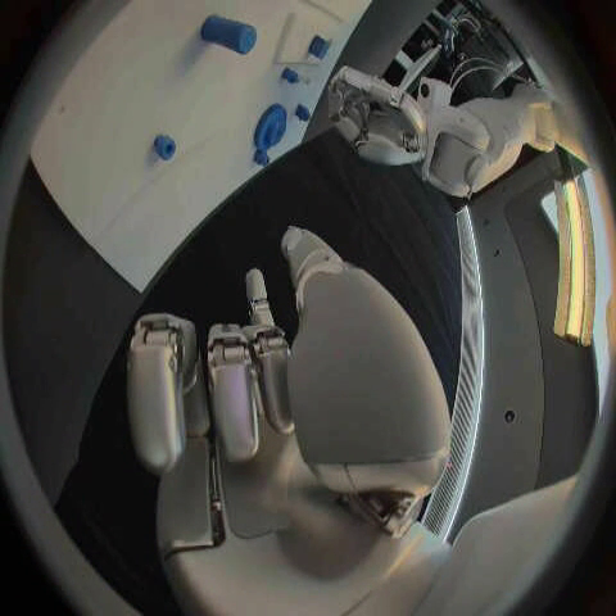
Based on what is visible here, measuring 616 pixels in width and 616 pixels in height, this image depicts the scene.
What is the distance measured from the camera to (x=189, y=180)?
14.6cm

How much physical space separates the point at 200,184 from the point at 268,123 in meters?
0.111

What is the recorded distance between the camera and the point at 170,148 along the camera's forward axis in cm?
8.4

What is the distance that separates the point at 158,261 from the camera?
0.175 meters

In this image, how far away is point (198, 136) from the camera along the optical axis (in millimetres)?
116

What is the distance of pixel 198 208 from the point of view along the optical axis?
0.637 ft

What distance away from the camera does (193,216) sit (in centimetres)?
19.4

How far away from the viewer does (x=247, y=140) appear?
186mm

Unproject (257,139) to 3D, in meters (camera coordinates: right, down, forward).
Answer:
(-0.065, -0.188, 0.194)

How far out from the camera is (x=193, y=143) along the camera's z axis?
0.116 meters

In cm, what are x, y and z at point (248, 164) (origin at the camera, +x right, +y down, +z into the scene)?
(-8.7, -18.1, 23.2)

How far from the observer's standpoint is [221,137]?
0.145 m

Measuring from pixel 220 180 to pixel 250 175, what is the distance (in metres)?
0.078

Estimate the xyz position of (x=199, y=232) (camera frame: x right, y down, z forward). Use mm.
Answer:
(-160, -92, 231)
